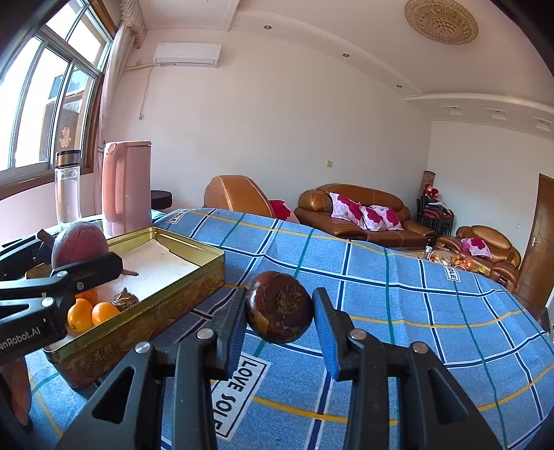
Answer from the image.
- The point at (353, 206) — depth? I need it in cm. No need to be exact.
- That's 242 cm.
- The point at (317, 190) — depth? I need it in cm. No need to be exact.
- That's 267 cm.
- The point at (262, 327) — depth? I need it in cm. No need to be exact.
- That's 10 cm.
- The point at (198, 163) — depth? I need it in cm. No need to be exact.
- That's 225 cm.
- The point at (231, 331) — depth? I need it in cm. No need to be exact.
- That's 8 cm.
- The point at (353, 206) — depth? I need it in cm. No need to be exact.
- That's 242 cm.
